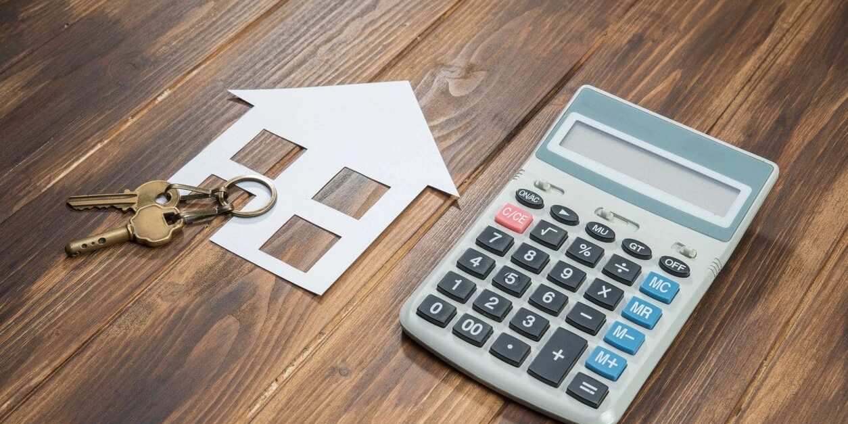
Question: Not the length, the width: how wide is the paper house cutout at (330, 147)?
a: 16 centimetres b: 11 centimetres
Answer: b: 11 centimetres

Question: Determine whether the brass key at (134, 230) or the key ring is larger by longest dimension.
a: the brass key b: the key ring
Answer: a: the brass key

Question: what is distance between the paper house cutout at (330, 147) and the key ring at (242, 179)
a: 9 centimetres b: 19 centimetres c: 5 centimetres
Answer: c: 5 centimetres

